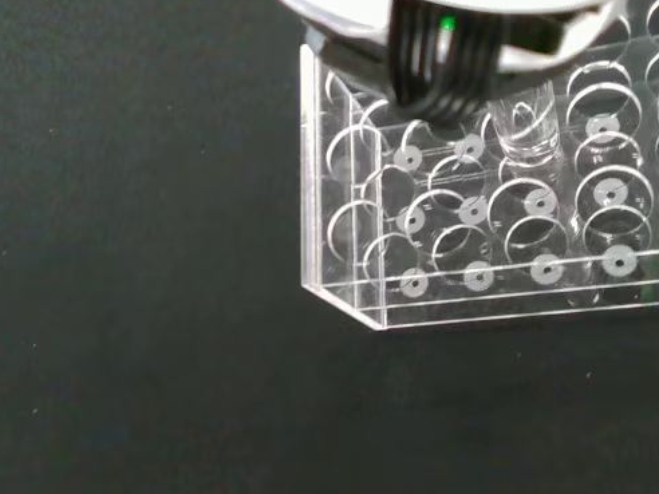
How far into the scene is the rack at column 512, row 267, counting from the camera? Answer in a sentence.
From the viewpoint of this photo, the rack at column 512, row 267 is 0.288 m away.
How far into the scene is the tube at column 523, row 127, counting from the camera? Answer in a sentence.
From the viewpoint of this photo, the tube at column 523, row 127 is 0.296 m away.
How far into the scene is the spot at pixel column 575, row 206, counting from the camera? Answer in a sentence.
From the viewpoint of this photo, the spot at pixel column 575, row 206 is 0.286 m away.
